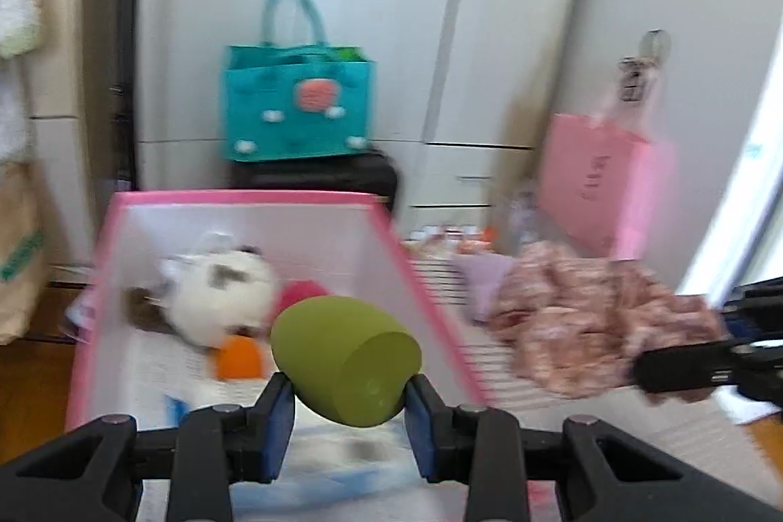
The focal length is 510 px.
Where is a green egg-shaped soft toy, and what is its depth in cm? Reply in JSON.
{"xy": [346, 366], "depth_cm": 13.4}
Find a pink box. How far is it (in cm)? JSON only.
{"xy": [376, 262], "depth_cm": 39.8}
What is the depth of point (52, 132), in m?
1.102
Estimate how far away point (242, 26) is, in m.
0.997
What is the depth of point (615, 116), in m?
0.999
